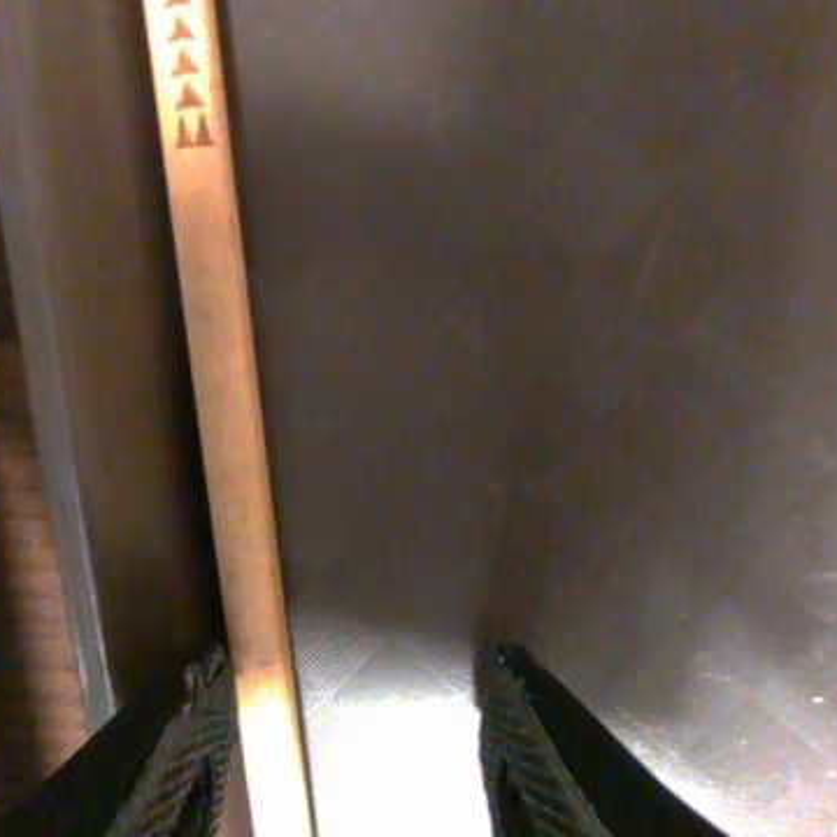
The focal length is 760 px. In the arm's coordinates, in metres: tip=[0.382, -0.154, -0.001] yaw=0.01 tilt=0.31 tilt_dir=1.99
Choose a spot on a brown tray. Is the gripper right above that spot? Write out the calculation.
Brown tray: pixel (645, 466)
Spot straight below the gripper: (342, 670)
Gap right in the image ≈ 0.036 m
Gap up in the image ≈ 0.030 m
Image right, in the arm's axes = (cos(yaw), sin(yaw)) = (cos(0.01), sin(0.01)) = (1.000, 0.010)
Image up, in the arm's axes = (-sin(yaw), cos(yaw)) = (-0.010, 1.000)
Move = gap right × image right + gap up × image up = 0.036 × (1.000, 0.010) + 0.030 × (-0.010, 1.000) = (0.036, 0.030) m
New position = tip + move = (0.382, -0.154) + (0.036, 0.030) = (0.418, -0.124) m
Length of the move = √(0.036² + 0.030²) = 0.047 m
Lined up (within 0.02 m)? 0.047 ≥ 0.02, so no
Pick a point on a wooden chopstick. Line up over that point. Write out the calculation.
Wooden chopstick: pixel (217, 398)
Spot straight below the gripper: (342, 670)
Gap right in the image ≈ -0.016 m
Gap up in the image ≈ 0.036 m
Image right, in the arm's axes = (cos(yaw), sin(yaw)) = (cos(0.01), sin(0.01)) = (1.000, 0.010)
Image up, in the arm's axes = (-sin(yaw), cos(yaw)) = (-0.010, 1.000)
Move = gap right × image right + gap up × image up = -0.016 × (1.000, 0.010) + 0.036 × (-0.010, 1.000) = (-0.016, 0.036) m
New position = tip + move = (0.382, -0.154) + (-0.016, 0.036) = (0.366, -0.118) m
Length of the move = √((-0.016)² + 0.036²) = 0.039 m
Lined up to begin with (within 0.02 m)? 0.039 ≥ 0.02, so no
